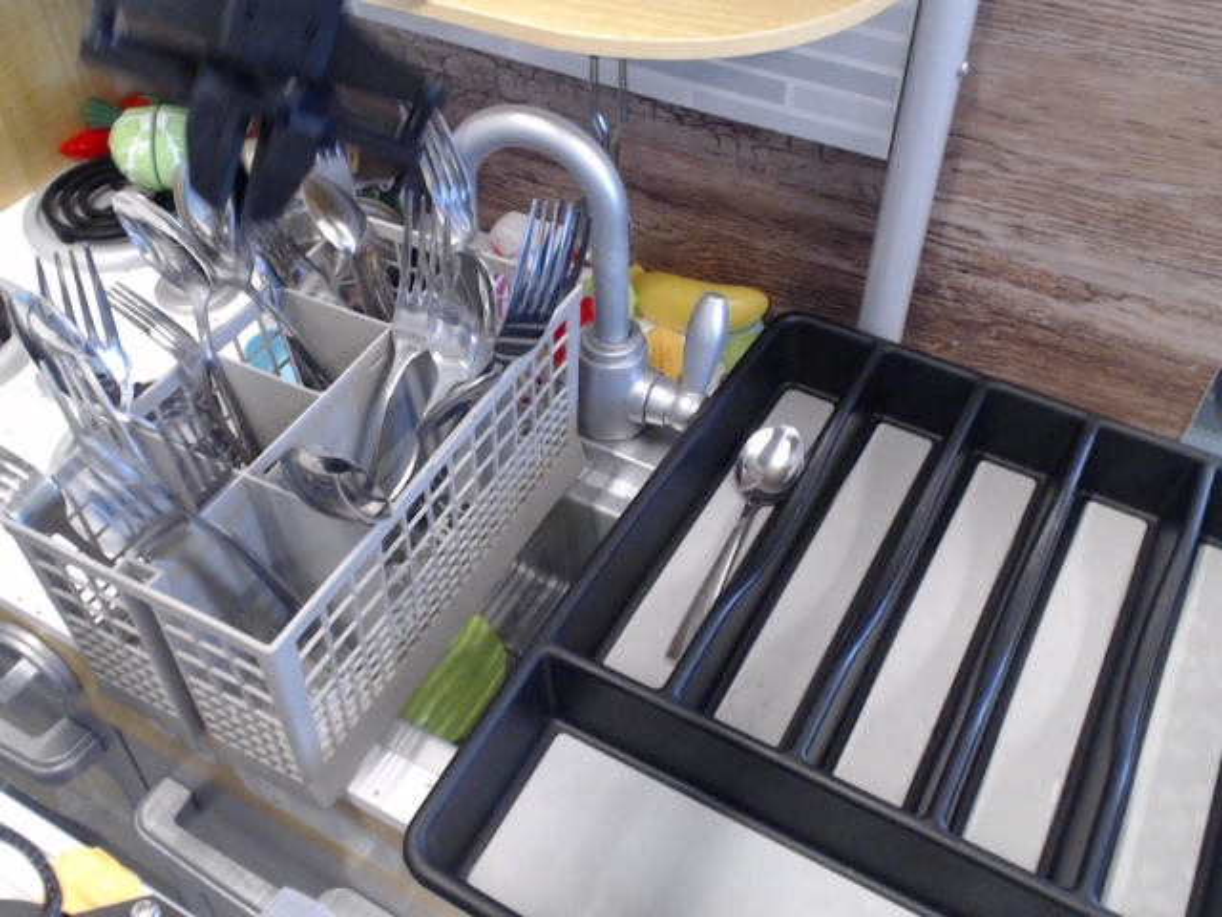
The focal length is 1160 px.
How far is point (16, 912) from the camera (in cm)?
26.0
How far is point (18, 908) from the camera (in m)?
0.260
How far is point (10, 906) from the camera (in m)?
0.261
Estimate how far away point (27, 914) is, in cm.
25.9
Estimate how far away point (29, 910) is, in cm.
26.0
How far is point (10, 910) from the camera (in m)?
0.260
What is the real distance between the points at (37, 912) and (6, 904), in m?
0.008
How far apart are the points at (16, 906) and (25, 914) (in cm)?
0.3
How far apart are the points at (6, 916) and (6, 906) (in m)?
0.002
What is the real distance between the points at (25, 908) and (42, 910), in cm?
0.4
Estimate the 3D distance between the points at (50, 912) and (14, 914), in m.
0.008
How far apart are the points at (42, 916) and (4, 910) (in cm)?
0.9
